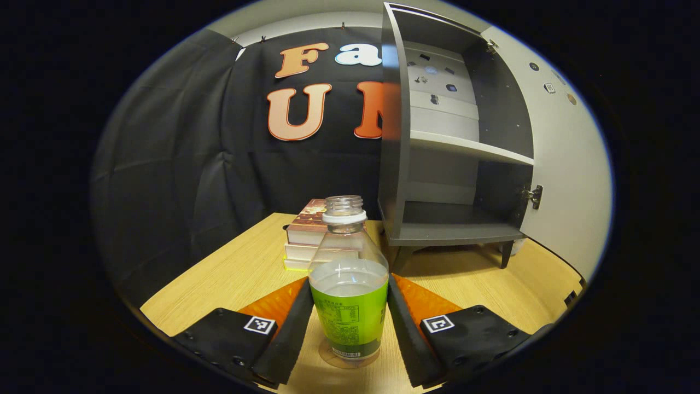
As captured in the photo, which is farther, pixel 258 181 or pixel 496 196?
pixel 258 181

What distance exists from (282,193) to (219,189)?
0.363m

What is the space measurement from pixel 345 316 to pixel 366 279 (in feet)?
0.127

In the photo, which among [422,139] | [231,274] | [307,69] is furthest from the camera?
[307,69]

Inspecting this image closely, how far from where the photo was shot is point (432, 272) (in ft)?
1.169

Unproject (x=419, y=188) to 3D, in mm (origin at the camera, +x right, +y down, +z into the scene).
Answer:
(234, -39, 544)

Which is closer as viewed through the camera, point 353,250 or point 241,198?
point 353,250

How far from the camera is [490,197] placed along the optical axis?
0.454m

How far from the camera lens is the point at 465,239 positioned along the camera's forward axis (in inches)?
11.22

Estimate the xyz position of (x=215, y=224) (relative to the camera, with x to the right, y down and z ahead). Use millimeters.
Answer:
(-677, 148, 688)

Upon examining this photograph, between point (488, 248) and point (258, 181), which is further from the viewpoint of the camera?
point (258, 181)

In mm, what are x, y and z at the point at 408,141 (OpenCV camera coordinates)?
(91, -100, 245)

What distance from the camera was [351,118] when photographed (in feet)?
2.208

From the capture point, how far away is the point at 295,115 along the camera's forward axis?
2.310 feet

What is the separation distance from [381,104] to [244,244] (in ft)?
2.565

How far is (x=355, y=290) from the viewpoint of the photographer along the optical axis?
0.333 ft

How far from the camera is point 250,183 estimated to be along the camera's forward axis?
2.721 feet

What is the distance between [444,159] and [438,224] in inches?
11.53

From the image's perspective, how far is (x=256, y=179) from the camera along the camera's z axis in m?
0.829

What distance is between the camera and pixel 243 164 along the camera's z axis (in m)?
0.799

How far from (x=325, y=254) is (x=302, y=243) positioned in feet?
0.894

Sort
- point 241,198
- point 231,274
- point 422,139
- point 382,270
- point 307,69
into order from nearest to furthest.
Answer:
1. point 382,270
2. point 422,139
3. point 231,274
4. point 307,69
5. point 241,198

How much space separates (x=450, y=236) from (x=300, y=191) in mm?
656
